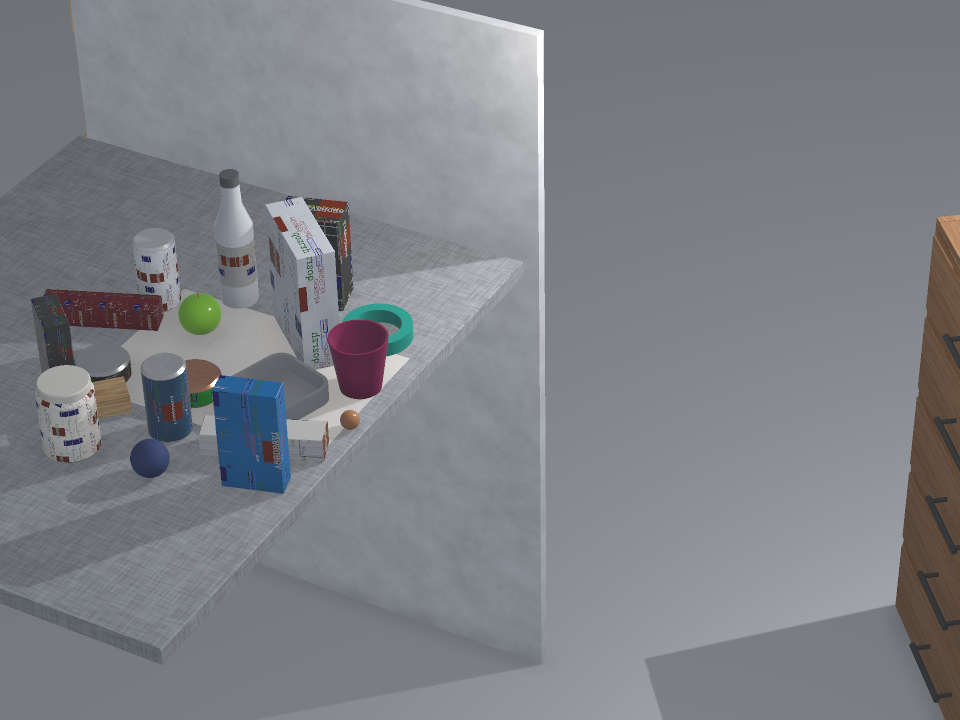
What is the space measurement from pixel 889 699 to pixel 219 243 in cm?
152.2

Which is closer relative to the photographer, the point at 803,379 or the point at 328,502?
the point at 328,502

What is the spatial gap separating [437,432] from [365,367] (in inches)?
28.17

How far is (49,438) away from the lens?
3687 millimetres

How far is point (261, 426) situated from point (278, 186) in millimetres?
858

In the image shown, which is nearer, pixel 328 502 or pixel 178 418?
pixel 178 418

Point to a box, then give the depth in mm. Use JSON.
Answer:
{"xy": [302, 280], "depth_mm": 3782}

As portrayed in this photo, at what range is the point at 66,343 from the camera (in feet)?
12.204

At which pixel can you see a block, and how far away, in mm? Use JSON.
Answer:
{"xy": [112, 397], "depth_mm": 3785}

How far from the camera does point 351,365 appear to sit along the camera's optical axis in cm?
377.3

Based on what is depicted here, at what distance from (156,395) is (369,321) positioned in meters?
0.349

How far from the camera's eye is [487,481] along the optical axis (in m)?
4.481

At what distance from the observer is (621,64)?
6.455m

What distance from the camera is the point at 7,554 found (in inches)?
139.69

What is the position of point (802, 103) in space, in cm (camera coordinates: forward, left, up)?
(628.2, -79.6, 63.3)

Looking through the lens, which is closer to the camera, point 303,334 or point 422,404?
point 303,334

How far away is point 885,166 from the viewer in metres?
6.038

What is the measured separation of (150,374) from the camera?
3676 mm

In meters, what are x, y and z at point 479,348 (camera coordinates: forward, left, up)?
(4.316, 0.001, 0.020)
